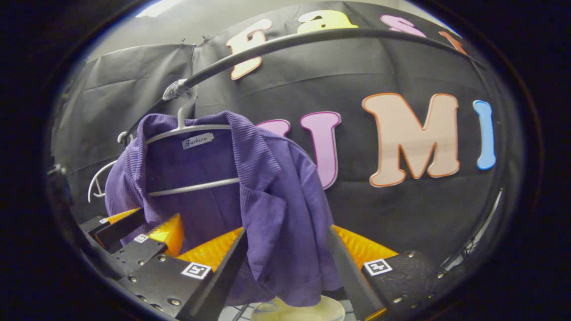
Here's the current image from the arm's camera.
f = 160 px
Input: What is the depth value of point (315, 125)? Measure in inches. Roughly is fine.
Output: 19 in
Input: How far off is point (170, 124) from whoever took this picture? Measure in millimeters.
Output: 188 mm
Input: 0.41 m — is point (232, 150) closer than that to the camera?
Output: Yes
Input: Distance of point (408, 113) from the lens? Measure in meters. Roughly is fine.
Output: 0.33 m
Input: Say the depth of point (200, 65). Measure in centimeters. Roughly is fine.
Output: 60 cm
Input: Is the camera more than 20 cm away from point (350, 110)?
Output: Yes
